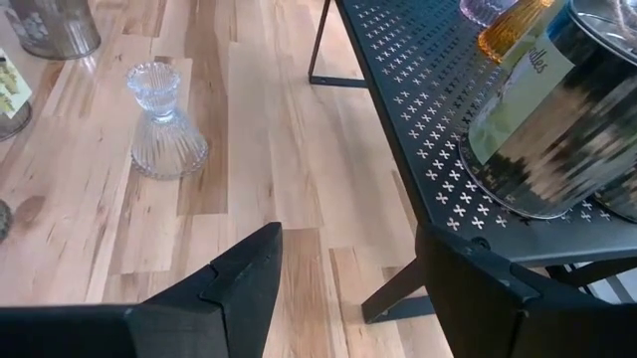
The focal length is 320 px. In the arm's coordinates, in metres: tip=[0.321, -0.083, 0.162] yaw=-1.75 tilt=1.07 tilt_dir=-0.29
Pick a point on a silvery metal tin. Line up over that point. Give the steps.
Silvery metal tin: at (569, 149)
Where the gripper would land: (290, 351)
Error right in the picture ≈ 0.105 m
Error up in the picture ≈ 0.051 m
Picture right, in the arm's axes = (cos(yaw), sin(yaw)) = (cos(-1.75), sin(-1.75)) = (-0.178, -0.984)
Picture up, in the arm's axes = (-sin(yaw), cos(yaw)) = (0.984, -0.178)
Move = error right × picture right + error up × picture up = 0.105 × (-0.178, -0.984) + 0.051 × (0.984, -0.178) = (0.031, -0.112) m
Target = tip + move = (0.321, -0.083) + (0.031, -0.112) = (0.352, -0.195) m
Length of the move = √(0.031² + (-0.112)²) = 0.116 m
Lined up before the move (within 0.02 m)? 0.116 ≥ 0.02, so no
